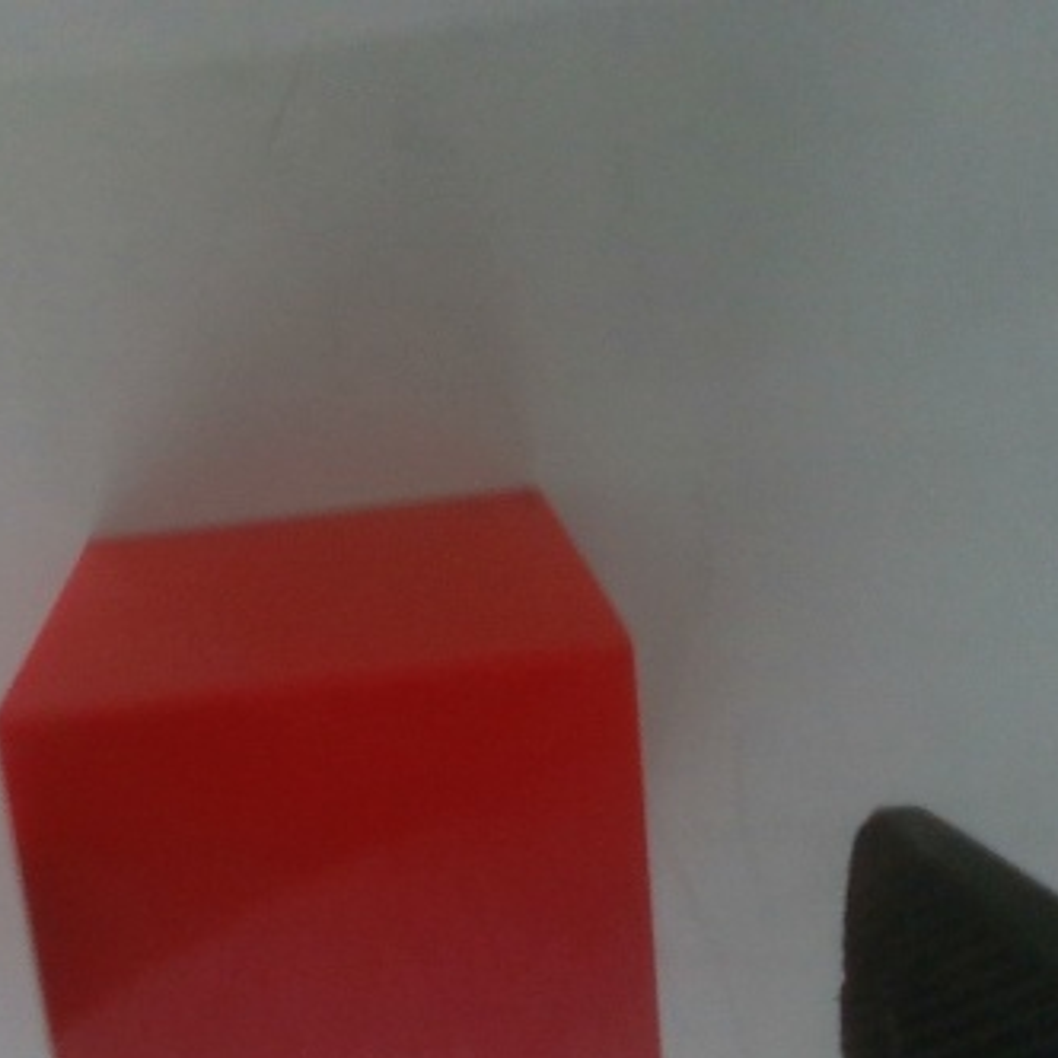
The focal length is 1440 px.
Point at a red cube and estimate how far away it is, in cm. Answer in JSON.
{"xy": [323, 811], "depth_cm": 11.3}
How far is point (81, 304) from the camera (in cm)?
15.7
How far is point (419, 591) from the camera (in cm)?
13.3
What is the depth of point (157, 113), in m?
0.15
